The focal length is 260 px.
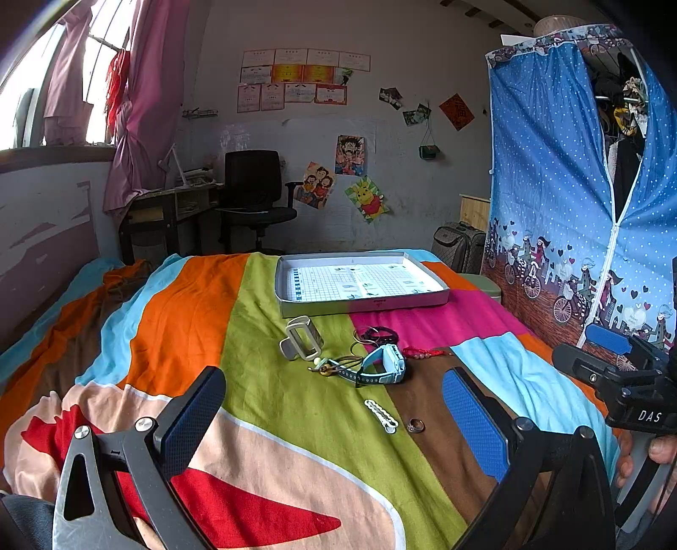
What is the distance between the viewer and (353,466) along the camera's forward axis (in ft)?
0.708

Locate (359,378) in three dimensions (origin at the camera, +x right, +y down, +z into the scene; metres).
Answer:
(0.033, 0.111, 0.335)

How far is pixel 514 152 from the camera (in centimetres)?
89.0

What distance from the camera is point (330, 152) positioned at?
2041mm

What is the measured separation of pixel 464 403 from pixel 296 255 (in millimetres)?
625

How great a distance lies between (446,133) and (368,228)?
130.3cm

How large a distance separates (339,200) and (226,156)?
3.513 feet

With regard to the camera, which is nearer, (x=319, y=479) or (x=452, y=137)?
(x=319, y=479)

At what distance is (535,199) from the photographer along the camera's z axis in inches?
32.39

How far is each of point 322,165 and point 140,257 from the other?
163.8 cm

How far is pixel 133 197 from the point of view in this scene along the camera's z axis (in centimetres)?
88.0

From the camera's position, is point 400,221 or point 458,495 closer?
point 458,495

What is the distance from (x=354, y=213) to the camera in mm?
2310

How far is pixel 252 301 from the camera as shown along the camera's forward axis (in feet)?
1.688

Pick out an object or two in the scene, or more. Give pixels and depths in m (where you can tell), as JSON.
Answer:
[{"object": "shallow white box", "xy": [360, 281], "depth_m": 0.605}, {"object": "white hair clip", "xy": [381, 416], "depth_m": 0.284}, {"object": "blue watch", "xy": [383, 364], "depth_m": 0.377}, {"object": "pale rectangular clip", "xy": [301, 344], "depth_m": 0.381}, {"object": "red beaded string", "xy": [423, 352]}, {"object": "metal ring", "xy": [415, 425]}]

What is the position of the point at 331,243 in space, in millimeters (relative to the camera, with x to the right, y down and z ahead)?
(-27, -478, 2398)

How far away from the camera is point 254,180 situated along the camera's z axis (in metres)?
1.834

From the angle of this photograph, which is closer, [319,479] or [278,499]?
[278,499]
